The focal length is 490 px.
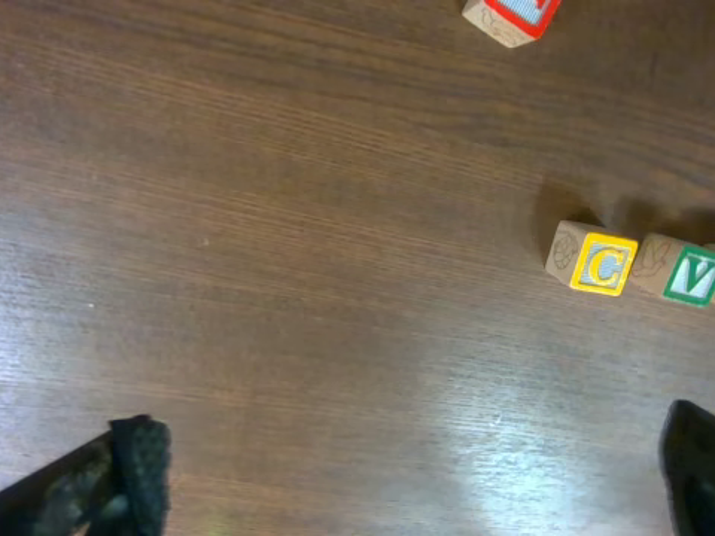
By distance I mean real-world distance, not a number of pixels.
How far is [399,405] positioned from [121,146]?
0.200 metres

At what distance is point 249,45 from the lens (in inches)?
8.79

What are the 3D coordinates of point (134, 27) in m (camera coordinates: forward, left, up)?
(0.219, 0.097, 0.105)

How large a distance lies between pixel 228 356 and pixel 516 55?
21.5 centimetres

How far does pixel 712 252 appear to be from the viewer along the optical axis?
23.4cm

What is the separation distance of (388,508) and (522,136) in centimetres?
24.1

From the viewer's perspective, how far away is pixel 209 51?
223mm

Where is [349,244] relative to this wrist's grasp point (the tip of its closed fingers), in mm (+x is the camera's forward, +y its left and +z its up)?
(159, 11, 46)

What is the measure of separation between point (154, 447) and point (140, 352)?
187 millimetres

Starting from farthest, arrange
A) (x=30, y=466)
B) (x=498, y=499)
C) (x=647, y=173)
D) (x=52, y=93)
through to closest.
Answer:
(x=498, y=499) → (x=30, y=466) → (x=647, y=173) → (x=52, y=93)

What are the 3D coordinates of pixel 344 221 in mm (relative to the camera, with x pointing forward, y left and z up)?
(250, 6, 24)

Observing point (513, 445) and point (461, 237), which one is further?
point (513, 445)

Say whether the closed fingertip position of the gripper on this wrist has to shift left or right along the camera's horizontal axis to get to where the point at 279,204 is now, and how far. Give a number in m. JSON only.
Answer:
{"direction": "left", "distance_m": 0.046}

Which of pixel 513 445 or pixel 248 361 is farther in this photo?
pixel 513 445

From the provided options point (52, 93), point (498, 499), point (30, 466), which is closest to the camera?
point (52, 93)

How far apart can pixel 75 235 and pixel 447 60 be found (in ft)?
0.653

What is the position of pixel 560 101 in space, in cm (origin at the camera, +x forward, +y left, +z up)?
(23.7, -10.3, 8.4)

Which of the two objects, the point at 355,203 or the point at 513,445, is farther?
the point at 513,445

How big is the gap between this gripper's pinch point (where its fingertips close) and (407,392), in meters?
0.194

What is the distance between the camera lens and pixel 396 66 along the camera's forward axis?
0.229m

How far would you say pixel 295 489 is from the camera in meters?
0.299

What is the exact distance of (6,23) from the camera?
21.7 centimetres

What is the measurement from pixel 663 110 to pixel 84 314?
319mm

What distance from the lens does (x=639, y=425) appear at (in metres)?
0.301

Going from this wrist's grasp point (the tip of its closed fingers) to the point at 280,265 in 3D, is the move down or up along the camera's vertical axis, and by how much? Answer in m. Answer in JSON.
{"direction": "up", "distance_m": 0.035}

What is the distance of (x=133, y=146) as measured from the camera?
9.22 inches

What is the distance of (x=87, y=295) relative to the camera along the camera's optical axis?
0.255 metres
